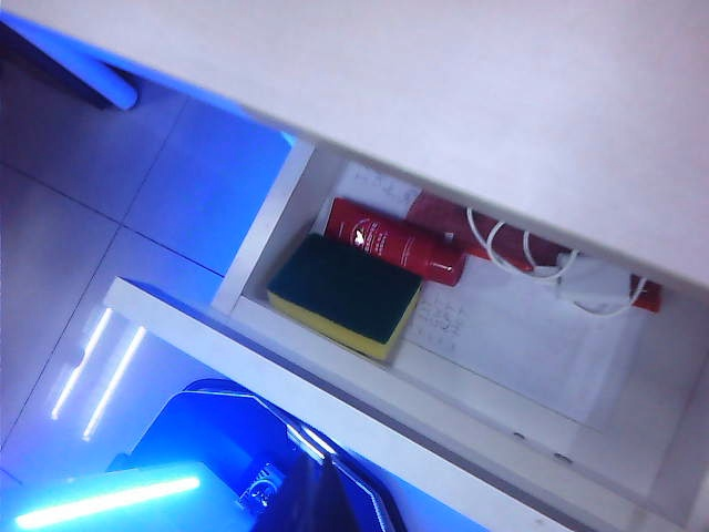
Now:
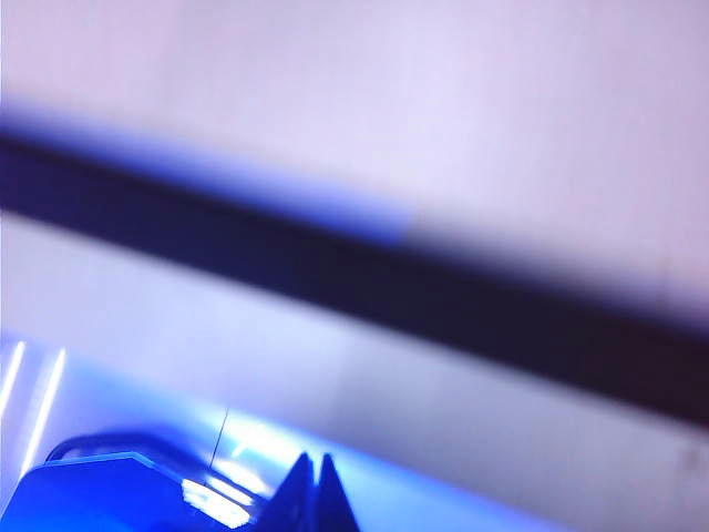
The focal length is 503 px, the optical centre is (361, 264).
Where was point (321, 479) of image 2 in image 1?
on the gripper
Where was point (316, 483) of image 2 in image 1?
on the gripper
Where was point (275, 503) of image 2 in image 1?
on the gripper
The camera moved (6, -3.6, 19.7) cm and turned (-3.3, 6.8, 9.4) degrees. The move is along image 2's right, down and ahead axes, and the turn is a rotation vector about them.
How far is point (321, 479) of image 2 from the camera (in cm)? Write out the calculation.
In image 1: it moves with the camera, so can't triangulate
Estimated depth: about 8.7 cm
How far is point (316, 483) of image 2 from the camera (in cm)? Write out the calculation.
In image 1: it moves with the camera, so can't triangulate
Estimated depth: about 9.0 cm
